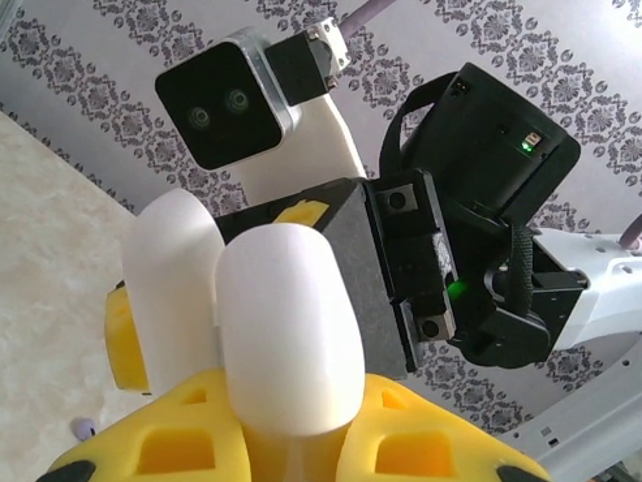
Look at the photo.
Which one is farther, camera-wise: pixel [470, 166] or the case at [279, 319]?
pixel [470, 166]
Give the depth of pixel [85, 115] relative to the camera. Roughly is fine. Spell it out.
seven hundred three millimetres
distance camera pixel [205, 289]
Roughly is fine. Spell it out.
ninety-six millimetres
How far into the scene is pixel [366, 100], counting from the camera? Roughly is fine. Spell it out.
six hundred sixty-seven millimetres
